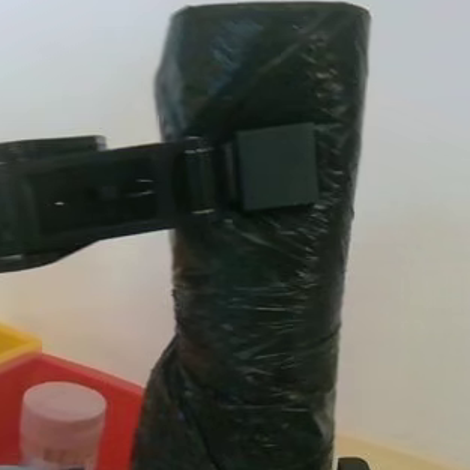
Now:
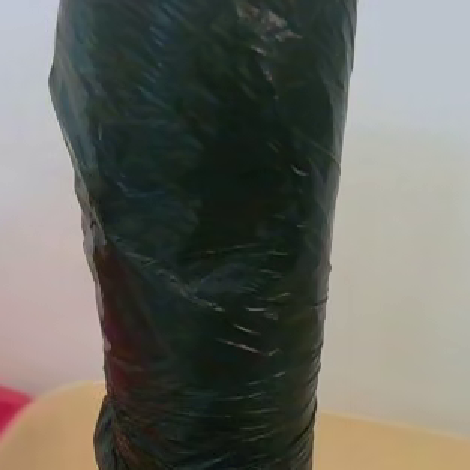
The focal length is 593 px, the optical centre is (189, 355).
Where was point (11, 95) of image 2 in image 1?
hidden
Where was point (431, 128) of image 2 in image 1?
out of view
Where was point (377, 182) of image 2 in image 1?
out of view
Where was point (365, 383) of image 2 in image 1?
out of view
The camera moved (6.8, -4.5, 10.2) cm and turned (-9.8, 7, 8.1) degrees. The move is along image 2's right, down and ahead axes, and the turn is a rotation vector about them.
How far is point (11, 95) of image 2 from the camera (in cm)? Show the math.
In image 1: hidden, so can't triangulate
Estimated depth: about 32.7 cm
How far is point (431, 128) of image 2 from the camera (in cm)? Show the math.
In image 1: out of view, so can't triangulate
Estimated depth: about 29.7 cm
